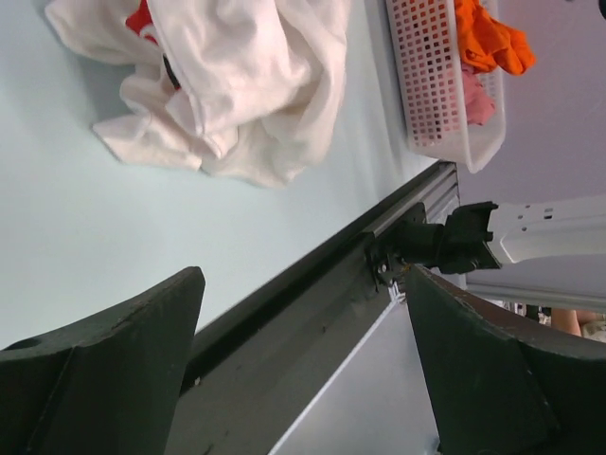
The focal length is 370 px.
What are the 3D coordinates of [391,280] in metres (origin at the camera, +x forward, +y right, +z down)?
(0.537, 0.124, 0.072)

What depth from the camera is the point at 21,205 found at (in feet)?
0.678

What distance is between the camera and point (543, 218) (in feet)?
1.411

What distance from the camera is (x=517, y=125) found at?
697 millimetres

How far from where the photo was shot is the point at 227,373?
32.5 centimetres

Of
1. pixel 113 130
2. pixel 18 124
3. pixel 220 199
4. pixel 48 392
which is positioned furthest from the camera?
pixel 220 199

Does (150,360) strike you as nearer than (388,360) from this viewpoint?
Yes

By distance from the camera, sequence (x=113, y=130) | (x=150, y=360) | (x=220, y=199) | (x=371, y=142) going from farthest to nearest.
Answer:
(x=371, y=142) > (x=220, y=199) > (x=113, y=130) > (x=150, y=360)

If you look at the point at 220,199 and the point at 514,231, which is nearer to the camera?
the point at 220,199

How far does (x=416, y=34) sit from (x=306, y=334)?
434 mm

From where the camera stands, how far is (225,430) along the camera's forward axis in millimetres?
323

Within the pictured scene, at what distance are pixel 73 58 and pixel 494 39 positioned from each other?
1.606 ft

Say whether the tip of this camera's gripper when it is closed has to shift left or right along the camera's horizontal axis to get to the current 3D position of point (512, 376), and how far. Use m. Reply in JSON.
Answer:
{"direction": "right", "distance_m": 0.043}

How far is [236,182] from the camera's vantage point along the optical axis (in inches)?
12.98

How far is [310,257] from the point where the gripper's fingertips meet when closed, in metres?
0.270

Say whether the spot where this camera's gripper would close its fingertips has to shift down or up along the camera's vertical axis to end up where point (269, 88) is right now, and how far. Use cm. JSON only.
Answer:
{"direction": "up", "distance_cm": 9.4}

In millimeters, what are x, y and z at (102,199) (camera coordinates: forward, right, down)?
(242, -134, -20)

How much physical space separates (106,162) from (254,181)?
0.130 meters

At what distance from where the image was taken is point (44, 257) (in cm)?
21.7

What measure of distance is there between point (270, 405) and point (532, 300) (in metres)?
0.665

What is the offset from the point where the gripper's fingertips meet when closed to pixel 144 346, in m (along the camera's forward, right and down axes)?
(-0.053, -0.041, 0.013)

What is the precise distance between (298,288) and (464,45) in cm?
37.6

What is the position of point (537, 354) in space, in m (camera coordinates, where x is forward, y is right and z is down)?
(0.066, 0.042, 0.022)

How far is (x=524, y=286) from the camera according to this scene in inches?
31.39

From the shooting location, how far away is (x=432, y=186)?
0.695 m

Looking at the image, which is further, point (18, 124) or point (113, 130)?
point (113, 130)

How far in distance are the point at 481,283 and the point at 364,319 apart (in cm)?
47.5
